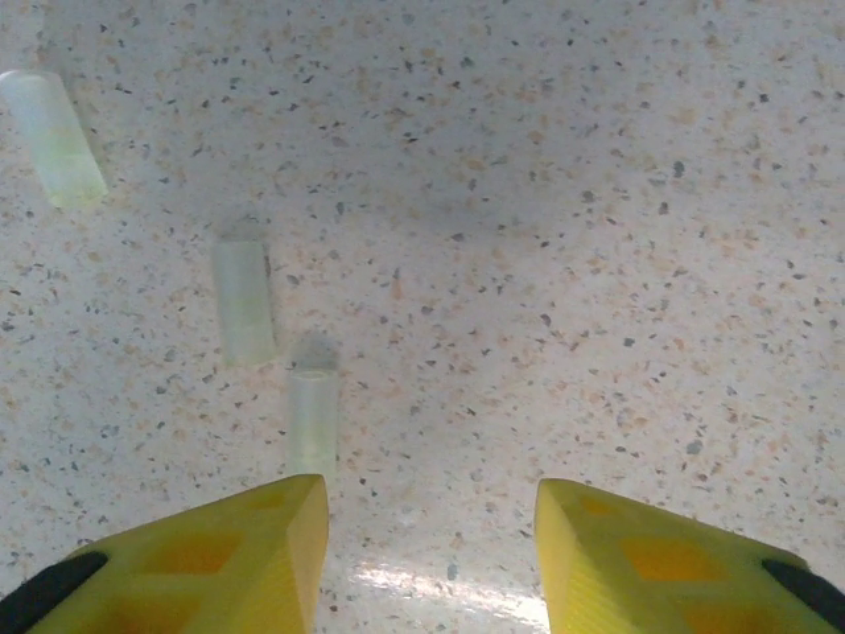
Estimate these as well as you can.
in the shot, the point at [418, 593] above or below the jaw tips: below
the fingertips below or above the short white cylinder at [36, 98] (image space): below
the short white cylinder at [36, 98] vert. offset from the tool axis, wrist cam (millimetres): 62 up
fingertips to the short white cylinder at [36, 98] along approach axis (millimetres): 96
